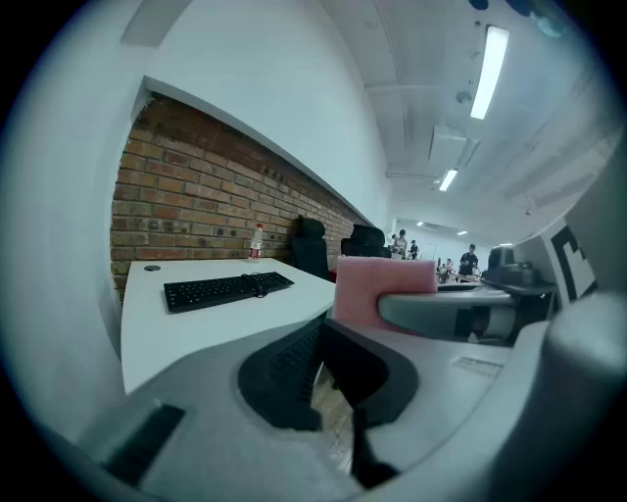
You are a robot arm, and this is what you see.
Q: What's the distance from my viewpoint to the cloth at column 382, row 290?
A: 0.12 m.
Q: Compute the depth of the spot at pixel column 242, row 237 in camera coordinates.
A: 0.82 m.
Q: Would the spot at pixel column 320, row 202 be more than 3 m from the camera in this shot?
A: No.
Q: Say how far the cloth at column 382, row 290 is from the spot at pixel column 267, row 171.
A: 0.98 m.
Q: In this picture, how far from the camera is the spot at pixel column 313, row 261?
A: 1.16 m.
Q: Let me know the depth of the spot at pixel column 370, row 119.
A: 1.78 m.
Q: Check whether the distance from the camera to the spot at pixel column 358, row 250 exceeds 3 m.
A: No.
